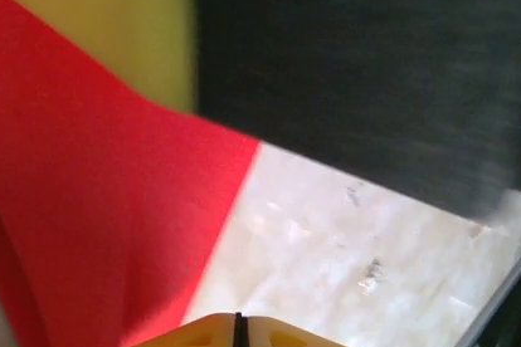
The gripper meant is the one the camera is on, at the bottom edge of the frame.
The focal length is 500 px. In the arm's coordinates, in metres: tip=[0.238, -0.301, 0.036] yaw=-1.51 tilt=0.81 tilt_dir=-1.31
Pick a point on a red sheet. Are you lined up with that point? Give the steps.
Red sheet: at (93, 192)
Going straight down, the gripper lands at: (169, 292)
Offset right in the picture: about -0.015 m
Offset up in the picture: about 0.028 m
Picture right, in the arm's axes = (cos(yaw), sin(yaw)) = (cos(-1.51), sin(-1.51)) = (0.061, -0.998)
Picture up, in the arm's axes = (-sin(yaw), cos(yaw)) = (0.998, 0.061)
Move = offset right * picture right + offset up * picture up = -0.015 * (0.061, -0.998) + 0.028 * (0.998, 0.061) = (0.027, 0.017) m
Target = tip + move = (0.238, -0.301) + (0.027, 0.017) = (0.265, -0.284) m
Distance to move = sqrt(0.027^2 + 0.017^2) = 0.032 m
Lined up (within 0.02 m)? 0.032 >= 0.02, so no
